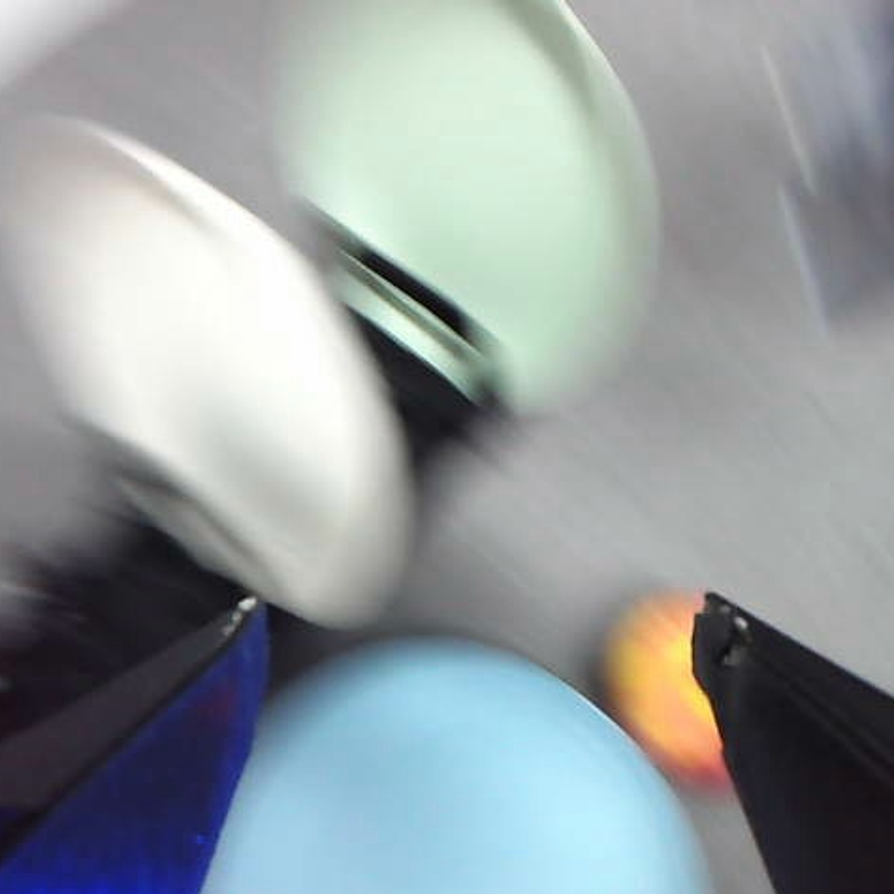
| fingertip-to-blue plate at (452,789) displacement | Left: 1.3 cm, then down: 20.2 cm, then forward: 19.0 cm |
| lateral correction for the apple at (669,678) | Right |
| the apple at (669,678) depth along approach from fingertips | 18.1 cm |
| Gripper-view vertical move to the apple at (669,678) | Down |
